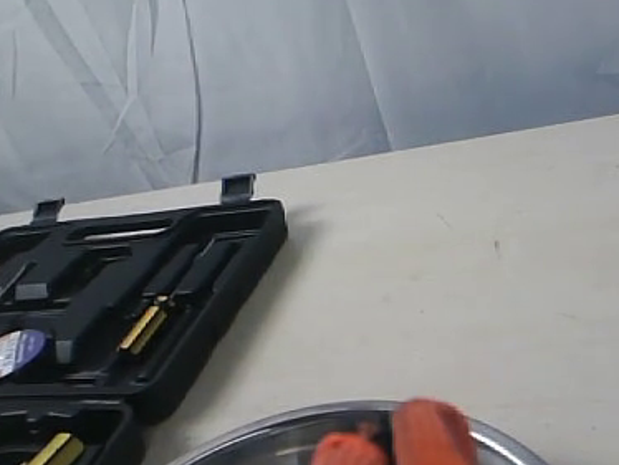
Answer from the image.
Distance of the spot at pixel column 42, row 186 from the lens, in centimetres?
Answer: Approximately 95 centimetres
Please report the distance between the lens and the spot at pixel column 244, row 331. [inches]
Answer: Approximately 20 inches
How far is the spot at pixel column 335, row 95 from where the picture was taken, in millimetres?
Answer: Approximately 741 millimetres
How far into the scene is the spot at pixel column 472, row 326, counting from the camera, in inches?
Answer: Approximately 17 inches
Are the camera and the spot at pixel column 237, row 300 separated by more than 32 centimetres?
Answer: Yes
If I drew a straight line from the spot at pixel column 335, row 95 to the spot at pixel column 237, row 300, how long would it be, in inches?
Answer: Approximately 11 inches
